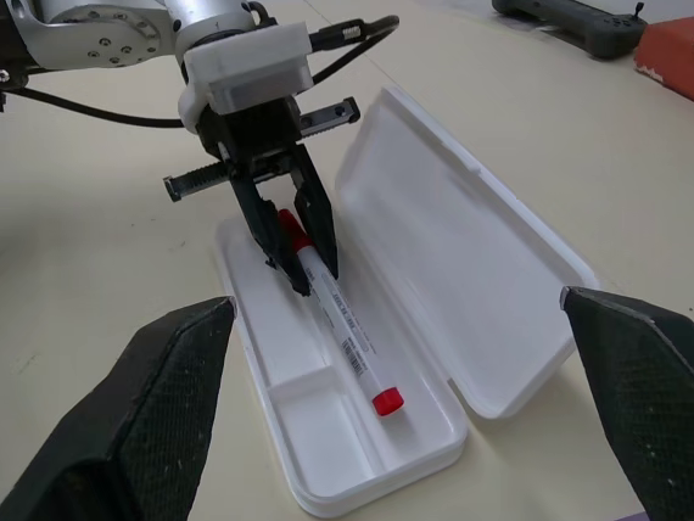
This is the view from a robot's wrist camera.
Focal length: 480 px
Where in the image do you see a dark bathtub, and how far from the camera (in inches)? No dark bathtub in view, so I can't say.
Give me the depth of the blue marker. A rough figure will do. I can't see the blue marker here.
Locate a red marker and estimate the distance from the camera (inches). (343, 331), 10 inches
